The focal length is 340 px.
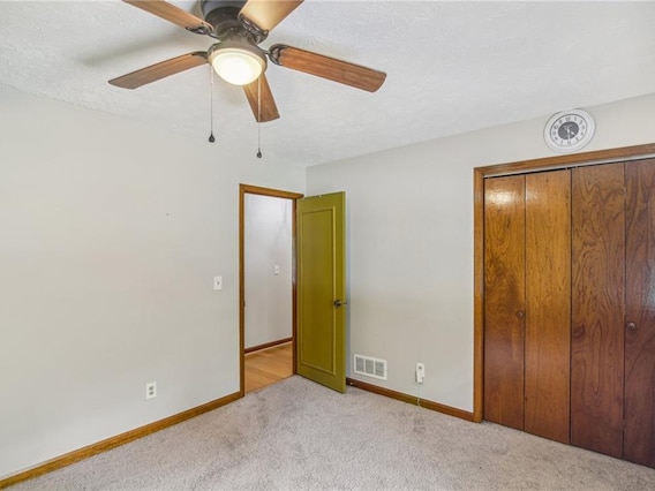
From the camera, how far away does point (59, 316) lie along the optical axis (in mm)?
2183

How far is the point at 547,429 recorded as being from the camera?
2458mm

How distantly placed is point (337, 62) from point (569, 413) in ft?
8.98

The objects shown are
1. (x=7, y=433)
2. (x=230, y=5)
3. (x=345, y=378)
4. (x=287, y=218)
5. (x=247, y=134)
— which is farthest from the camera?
(x=287, y=218)

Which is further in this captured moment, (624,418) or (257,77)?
(624,418)

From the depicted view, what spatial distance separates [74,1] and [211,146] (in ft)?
5.44

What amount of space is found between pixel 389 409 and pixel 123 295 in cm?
232

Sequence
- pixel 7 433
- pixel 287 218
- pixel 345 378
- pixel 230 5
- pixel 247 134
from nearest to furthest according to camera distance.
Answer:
pixel 230 5, pixel 7 433, pixel 247 134, pixel 345 378, pixel 287 218

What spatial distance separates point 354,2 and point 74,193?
6.85 ft

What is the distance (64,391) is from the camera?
2200 millimetres

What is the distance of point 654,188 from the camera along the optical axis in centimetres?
209

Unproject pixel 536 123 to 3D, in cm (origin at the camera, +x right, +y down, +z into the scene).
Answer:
(153, -89, 245)

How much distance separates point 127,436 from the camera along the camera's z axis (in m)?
2.46

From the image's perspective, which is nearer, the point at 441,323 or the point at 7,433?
the point at 7,433

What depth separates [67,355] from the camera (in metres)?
2.21

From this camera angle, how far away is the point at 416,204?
3.04 m

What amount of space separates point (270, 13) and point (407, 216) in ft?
7.28

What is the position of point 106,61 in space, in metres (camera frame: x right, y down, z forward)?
(-1.13, -0.94, 1.75)

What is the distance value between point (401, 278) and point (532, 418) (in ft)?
4.73

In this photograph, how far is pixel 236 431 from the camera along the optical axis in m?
2.61

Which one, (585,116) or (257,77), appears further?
(585,116)

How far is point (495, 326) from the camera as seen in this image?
2667mm

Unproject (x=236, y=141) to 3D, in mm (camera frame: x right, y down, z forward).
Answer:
(-787, -910, 2963)
